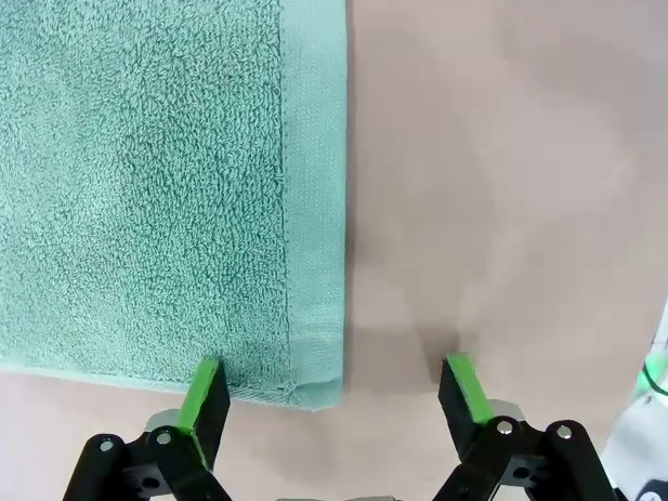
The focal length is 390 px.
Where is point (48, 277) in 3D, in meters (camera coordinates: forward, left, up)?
(0.134, 0.120, -0.011)

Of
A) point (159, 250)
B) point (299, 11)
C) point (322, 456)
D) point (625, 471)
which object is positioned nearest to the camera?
point (299, 11)

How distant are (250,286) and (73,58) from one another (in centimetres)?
10.7

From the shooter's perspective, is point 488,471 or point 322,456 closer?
point 488,471

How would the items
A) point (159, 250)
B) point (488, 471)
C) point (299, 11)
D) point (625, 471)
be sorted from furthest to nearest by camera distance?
point (625, 471), point (159, 250), point (299, 11), point (488, 471)

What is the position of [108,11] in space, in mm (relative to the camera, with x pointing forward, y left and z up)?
(100, 77, 82)

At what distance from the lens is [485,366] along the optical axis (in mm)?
145

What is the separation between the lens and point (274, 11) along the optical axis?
0.103 metres

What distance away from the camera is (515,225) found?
12.5 cm

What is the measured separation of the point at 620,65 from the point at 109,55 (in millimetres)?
180

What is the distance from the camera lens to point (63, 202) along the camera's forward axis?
123mm

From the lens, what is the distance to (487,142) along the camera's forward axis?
11.6 centimetres

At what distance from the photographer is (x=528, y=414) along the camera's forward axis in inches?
6.08

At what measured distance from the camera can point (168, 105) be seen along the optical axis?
0.370 ft

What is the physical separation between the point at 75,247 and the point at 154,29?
8.6cm

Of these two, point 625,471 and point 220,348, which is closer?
point 220,348

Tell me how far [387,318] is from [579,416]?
0.120 meters

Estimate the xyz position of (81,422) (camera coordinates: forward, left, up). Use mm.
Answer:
(163, 133, -90)

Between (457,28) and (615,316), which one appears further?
(615,316)

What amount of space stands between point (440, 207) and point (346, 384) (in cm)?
7.6

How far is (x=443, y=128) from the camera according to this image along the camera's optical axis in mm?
115

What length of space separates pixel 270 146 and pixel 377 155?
0.033 m

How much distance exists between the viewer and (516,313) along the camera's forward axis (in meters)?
0.137
